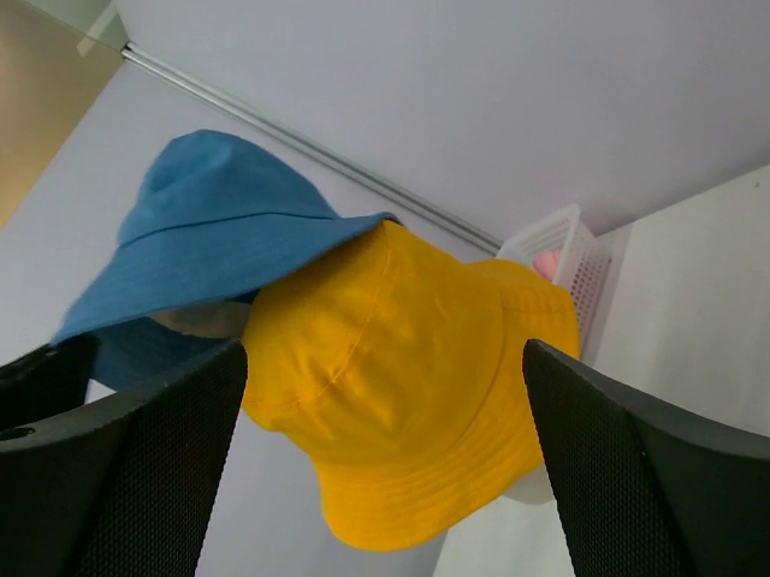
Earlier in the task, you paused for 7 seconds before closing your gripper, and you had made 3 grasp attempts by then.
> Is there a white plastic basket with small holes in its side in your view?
Yes, there is a white basket with small holes in its side.
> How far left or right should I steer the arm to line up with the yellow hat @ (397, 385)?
Right: 0.2 inches
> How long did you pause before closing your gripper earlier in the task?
I paused for 7 seconds before closing my gripper.
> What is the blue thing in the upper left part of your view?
It is a blue fabric bucket hat.
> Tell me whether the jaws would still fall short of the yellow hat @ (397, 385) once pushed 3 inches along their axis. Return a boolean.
False
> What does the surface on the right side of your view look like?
It is a plain, smooth white surface.
